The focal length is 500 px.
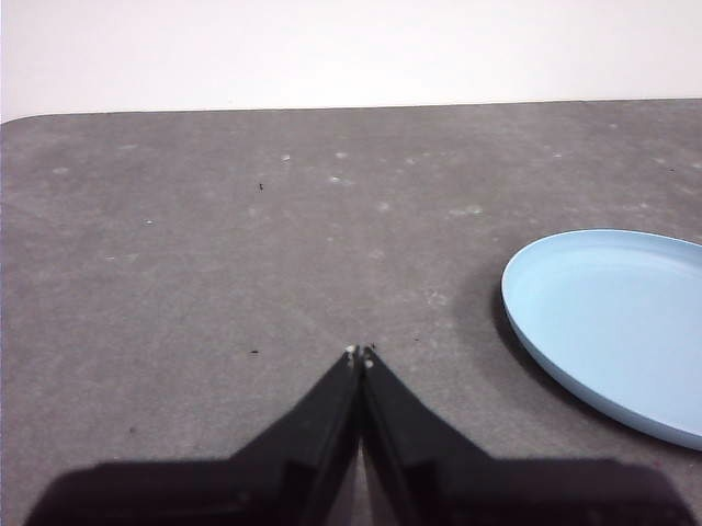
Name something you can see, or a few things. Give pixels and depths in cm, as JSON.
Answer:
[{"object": "plate", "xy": [613, 328], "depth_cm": 32.6}]

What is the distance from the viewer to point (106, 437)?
0.25 meters

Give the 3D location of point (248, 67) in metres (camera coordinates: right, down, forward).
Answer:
(-0.160, -0.284, 0.721)

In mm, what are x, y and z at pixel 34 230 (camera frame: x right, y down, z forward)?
(-276, -28, 426)

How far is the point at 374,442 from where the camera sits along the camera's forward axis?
99 millimetres

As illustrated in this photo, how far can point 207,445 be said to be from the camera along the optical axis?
24.9 cm

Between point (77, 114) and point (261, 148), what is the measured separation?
301mm

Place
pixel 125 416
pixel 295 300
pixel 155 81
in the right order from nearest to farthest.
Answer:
pixel 125 416
pixel 295 300
pixel 155 81

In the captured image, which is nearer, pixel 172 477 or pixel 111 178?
pixel 172 477

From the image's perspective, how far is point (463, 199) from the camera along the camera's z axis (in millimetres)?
500

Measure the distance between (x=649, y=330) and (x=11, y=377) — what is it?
1.276ft

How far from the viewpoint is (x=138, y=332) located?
31.8cm

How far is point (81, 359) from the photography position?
297 mm

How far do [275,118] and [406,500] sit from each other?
0.69 metres

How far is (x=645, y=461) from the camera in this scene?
0.25 meters

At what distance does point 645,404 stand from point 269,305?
236 millimetres

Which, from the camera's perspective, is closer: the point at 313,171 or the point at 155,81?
the point at 313,171

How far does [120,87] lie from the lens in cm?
70.6
